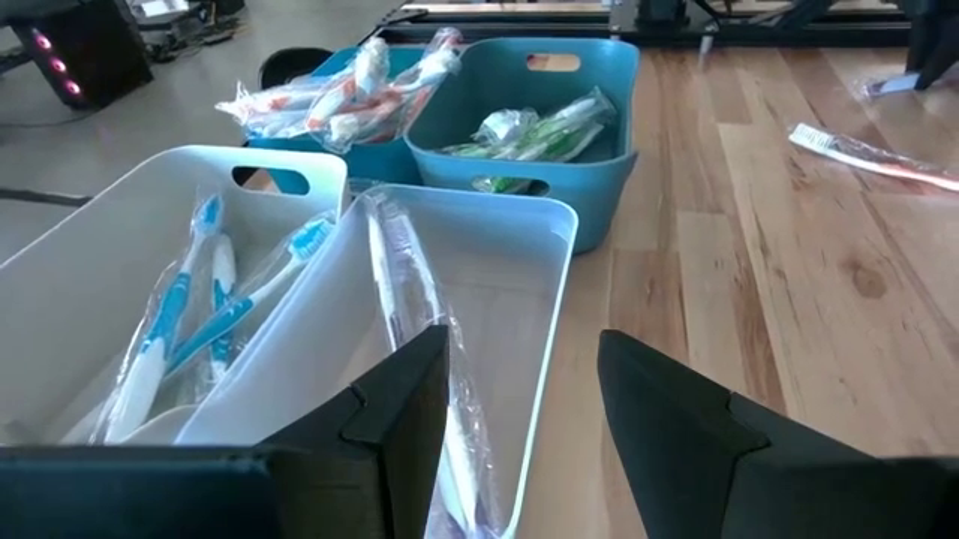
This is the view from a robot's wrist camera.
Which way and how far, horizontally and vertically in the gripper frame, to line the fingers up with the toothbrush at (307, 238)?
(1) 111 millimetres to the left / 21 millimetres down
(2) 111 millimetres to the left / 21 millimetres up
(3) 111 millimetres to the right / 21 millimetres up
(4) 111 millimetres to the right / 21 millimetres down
(1)
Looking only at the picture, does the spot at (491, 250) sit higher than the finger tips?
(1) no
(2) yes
(2)
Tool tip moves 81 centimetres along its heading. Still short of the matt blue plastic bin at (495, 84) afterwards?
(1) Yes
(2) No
(2)
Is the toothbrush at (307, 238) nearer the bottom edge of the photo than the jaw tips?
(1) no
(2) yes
(1)
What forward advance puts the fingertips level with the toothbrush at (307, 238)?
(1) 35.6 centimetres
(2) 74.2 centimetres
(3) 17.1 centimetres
(3)
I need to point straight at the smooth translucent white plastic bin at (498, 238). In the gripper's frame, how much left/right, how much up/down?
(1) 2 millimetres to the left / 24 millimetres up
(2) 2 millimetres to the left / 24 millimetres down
(2)
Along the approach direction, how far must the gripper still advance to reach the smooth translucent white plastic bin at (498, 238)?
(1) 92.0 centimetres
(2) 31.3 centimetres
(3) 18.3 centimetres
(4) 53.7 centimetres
(3)
